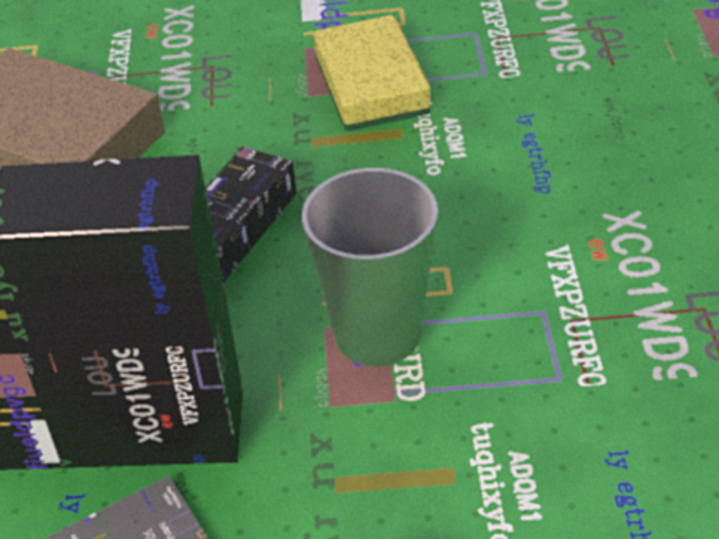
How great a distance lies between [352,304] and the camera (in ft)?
2.625

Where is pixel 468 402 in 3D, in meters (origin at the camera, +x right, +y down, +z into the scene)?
(0.070, 0.086, 0.824)

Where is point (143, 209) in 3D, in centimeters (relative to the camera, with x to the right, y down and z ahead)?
(-11.5, -3.2, 66.7)

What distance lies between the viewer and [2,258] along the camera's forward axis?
0.669 m

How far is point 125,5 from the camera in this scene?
118.9cm

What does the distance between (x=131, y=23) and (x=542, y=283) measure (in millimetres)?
497

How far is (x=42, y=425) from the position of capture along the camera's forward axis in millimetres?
770

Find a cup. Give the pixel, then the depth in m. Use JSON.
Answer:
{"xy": [374, 285], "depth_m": 0.781}

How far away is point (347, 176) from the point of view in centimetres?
81.8

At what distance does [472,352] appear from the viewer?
85.4 centimetres

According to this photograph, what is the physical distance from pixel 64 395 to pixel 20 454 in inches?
2.77

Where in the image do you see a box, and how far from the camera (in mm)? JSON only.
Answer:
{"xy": [75, 310], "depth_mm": 698}

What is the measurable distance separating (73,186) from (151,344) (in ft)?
0.335

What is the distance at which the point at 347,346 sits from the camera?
33.17 inches

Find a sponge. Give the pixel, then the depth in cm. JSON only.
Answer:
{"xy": [371, 73], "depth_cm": 103.8}

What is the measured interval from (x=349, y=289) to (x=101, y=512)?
20.5 cm

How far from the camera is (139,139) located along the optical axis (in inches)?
39.89
